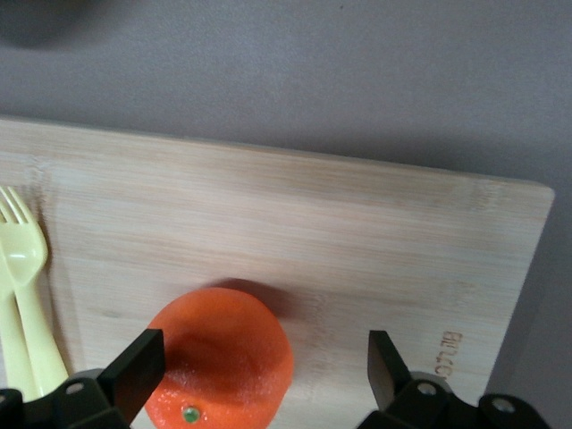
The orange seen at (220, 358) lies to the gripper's left.
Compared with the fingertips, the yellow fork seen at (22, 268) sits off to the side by 139 mm left.
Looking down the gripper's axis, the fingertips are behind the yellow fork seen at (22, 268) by 31 mm.
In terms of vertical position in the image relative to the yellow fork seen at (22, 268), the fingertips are further down.
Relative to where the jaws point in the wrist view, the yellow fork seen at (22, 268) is 31 mm up.
